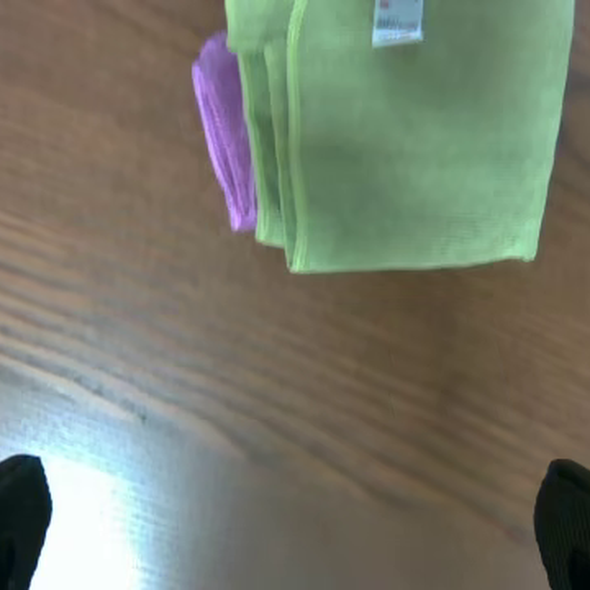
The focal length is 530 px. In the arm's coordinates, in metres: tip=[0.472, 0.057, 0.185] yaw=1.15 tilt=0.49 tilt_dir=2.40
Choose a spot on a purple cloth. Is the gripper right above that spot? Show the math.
Purple cloth: pixel (215, 68)
Spot straight below the gripper: (226, 361)
Gap right in the image ≈ -0.008 m
Gap up in the image ≈ 0.139 m
Image right, in the arm's axes = (cos(yaw), sin(yaw)) = (cos(1.15), sin(1.15)) = (0.408, 0.913)
Image up, in the arm's axes = (-sin(yaw), cos(yaw)) = (-0.913, 0.408)
Move = gap right * image right + gap up * image up = -0.008 * (0.408, 0.913) + 0.139 * (-0.913, 0.408) = (-0.130, 0.049) m
Target = tip + move = (0.472, 0.057) + (-0.130, 0.049) = (0.342, 0.106) m
Length of the move = sqrt((-0.130)^2 + 0.049^2) = 0.139 m
Lined up (within 0.02 m)? 0.139 >= 0.02, so no
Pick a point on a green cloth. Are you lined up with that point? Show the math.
Green cloth: pixel (405, 131)
Spot straight below the gripper: (226, 361)
Gap right in the image ≈ 0.078 m
Gap up in the image ≈ 0.109 m
Image right, in the arm's axes = (cos(yaw), sin(yaw)) = (cos(1.15), sin(1.15)) = (0.408, 0.913)
Image up, in the arm's axes = (-sin(yaw), cos(yaw)) = (-0.913, 0.408)
Move = gap right * image right + gap up * image up = 0.078 * (0.408, 0.913) + 0.109 * (-0.913, 0.408) = (-0.068, 0.116) m
Target = tip + move = (0.472, 0.057) + (-0.068, 0.116) = (0.404, 0.173) m
Length of the move = sqrt((-0.068)^2 + 0.116^2) = 0.134 m
Lined up (within 0.02 m)? 0.134 >= 0.02, so no
